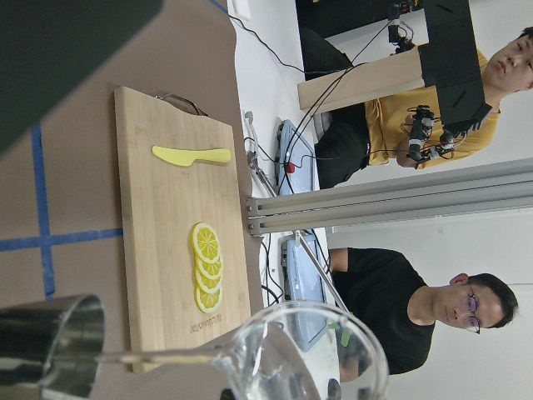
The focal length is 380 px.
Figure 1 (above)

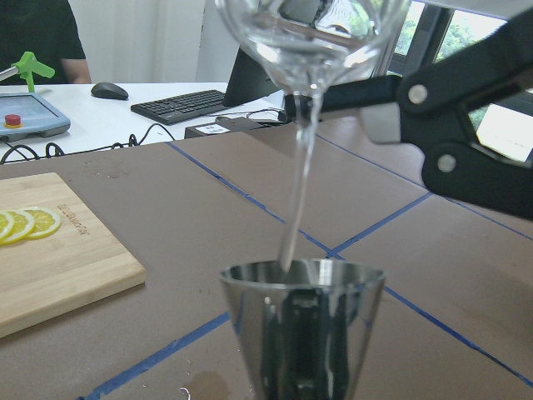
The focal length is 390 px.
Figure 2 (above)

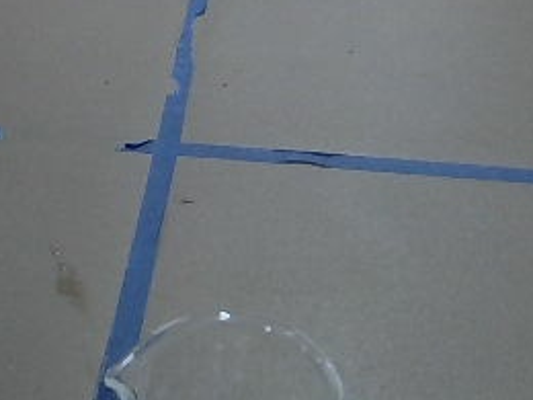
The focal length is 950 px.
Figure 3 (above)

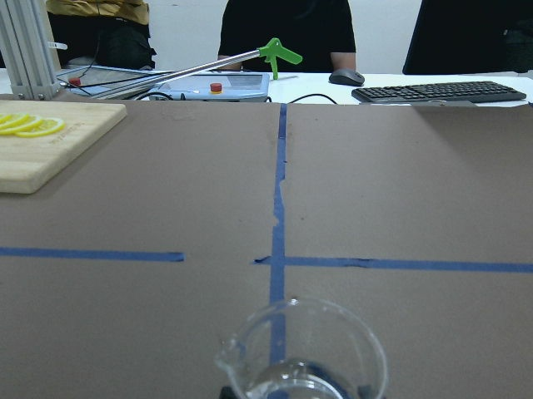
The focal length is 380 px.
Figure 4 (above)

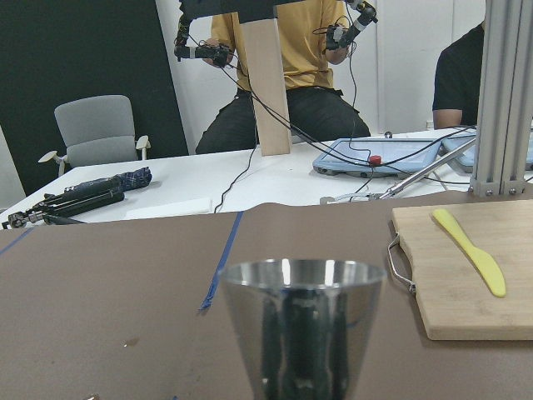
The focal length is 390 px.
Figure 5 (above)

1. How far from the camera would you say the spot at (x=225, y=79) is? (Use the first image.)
~70.1 cm
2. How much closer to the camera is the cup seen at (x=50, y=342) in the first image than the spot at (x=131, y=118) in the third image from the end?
29.8 cm
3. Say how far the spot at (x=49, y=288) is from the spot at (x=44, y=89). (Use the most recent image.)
~223.8 cm
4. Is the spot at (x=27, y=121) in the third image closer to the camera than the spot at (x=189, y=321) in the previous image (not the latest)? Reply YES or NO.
NO
